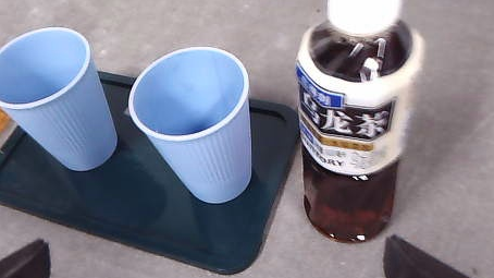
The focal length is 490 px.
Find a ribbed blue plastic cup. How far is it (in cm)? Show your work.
Location: (41, 77)
Edges: (8, 42), (117, 140)
Span in pixels = sqrt((117 - 8)**2 + (140 - 42)**2) = 147 px
Physical span ~ 11.8 cm
Distance = focal length * physical span / span in pixels = 490 * 11.8 / 147 = 39.3 cm
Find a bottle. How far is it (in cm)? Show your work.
Location: (358, 60)
Edges: (299, 90), (409, 111)
Span in pixels = sqrt((409 - 299)**2 + (111 - 90)**2) = 112 px
Physical span ~ 5.6 cm
Distance = focal length * physical span / span in pixels = 490 * 5.6 / 112 = 24.5 cm
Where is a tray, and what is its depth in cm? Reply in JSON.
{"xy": [132, 202], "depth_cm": 40.9}
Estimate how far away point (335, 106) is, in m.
0.24
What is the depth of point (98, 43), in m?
0.54
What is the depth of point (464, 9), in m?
0.47
